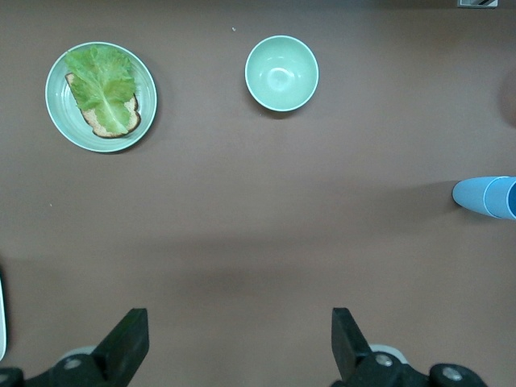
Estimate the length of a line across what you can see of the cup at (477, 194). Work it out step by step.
Actual size ≈ 6.8 cm
Endpoints: (474, 210), (481, 176)
Apparent size = √((481 − 474)² + (210 − 176)²) = 35 px
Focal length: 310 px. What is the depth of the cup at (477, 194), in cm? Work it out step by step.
Distance = focal length × actual size / apparent size = 310 × 6.8 / 35 = 60.2 cm
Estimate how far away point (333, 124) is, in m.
0.64
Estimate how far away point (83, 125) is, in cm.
58.9
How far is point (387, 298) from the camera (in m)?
0.68
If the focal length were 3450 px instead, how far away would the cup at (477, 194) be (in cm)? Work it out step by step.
Distance = focal length × actual size / apparent size = 3450 × 6.8 / 35 = 670.3 cm
